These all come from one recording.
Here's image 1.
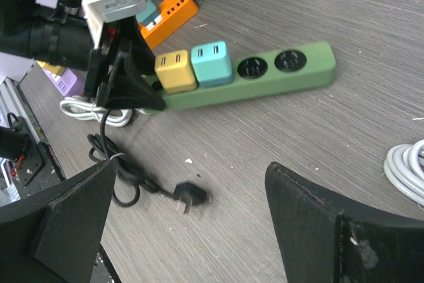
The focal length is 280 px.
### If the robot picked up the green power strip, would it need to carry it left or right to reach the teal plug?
left

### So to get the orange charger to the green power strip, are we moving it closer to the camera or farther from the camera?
closer

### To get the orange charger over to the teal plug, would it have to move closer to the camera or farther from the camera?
closer

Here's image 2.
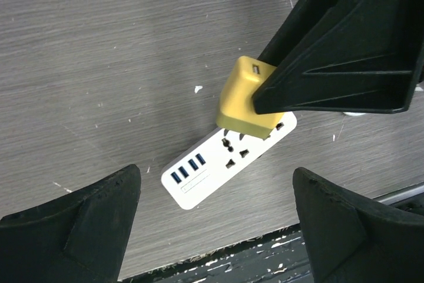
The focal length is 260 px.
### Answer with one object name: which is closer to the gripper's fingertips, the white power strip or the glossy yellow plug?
glossy yellow plug

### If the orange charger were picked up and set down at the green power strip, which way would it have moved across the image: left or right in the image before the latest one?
right

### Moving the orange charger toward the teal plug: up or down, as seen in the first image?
down

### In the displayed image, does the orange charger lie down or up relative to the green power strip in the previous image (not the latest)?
up

